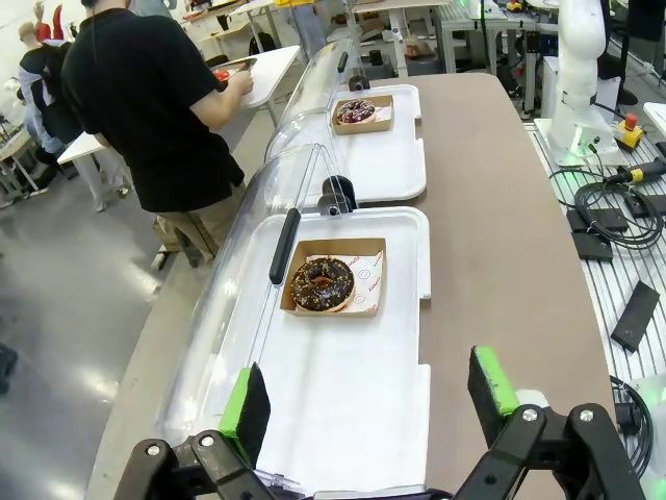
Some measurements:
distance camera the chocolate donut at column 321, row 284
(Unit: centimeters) ~54 cm
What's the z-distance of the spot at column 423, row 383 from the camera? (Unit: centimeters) ~42 cm
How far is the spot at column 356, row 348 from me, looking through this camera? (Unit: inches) ~19 in
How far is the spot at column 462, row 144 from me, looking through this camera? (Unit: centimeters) ~74 cm
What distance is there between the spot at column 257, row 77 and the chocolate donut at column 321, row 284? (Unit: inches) ~43 in
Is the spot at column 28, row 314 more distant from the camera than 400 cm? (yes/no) No
